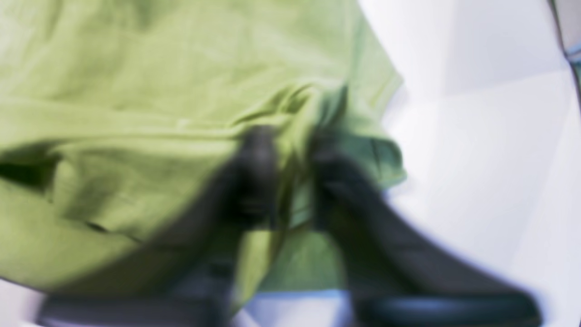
What distance is the T-shirt @ (137,67) from the camera at in centimeters?
15.4 centimeters or so.
i need the depth for the surface at (558,121)
[centimeters]
Looks like 21.7 centimeters.
Check whether the surface at (404,22) lies at a greater depth than the surface at (117,66). Yes or no?
Yes
